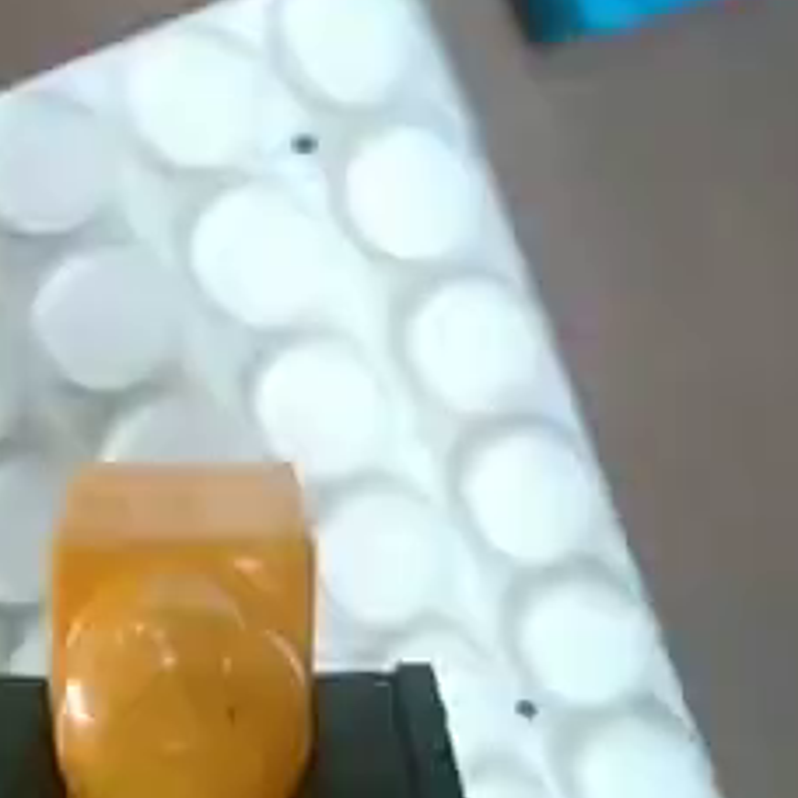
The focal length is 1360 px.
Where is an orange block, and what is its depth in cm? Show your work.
Position in the image: (180, 565)
Edge pixels: (71, 791), (292, 791)
Span in pixels = 292 − 71 = 221 px
Physical span ≈ 2.1 cm
Depth = focal length × physical span / span in pixels = 1360 × 2.1 / 221 = 12.9 cm
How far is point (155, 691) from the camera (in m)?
0.124
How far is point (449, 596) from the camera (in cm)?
26.8
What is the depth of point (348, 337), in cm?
25.9
